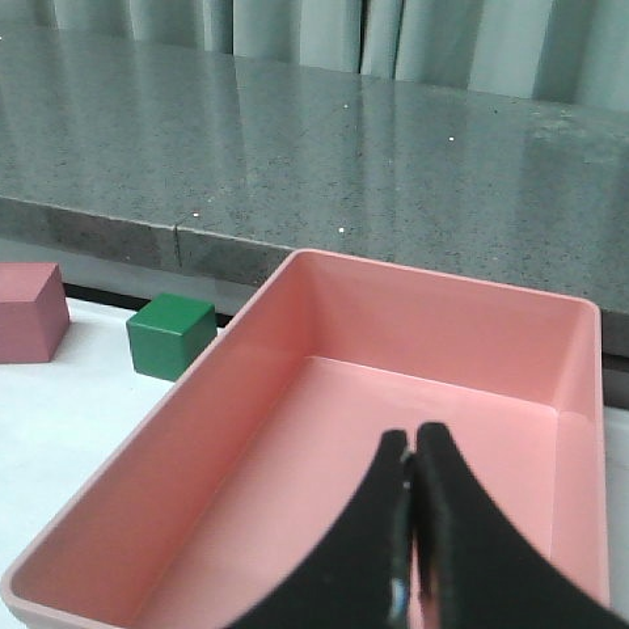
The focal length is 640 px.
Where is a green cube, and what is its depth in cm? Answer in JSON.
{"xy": [171, 330], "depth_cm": 49.6}
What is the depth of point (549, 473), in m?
0.46
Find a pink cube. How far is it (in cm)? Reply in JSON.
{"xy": [30, 308], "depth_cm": 49.8}
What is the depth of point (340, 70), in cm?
110.2
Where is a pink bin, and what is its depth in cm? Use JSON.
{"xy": [351, 347], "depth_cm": 54.3}
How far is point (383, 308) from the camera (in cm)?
51.6
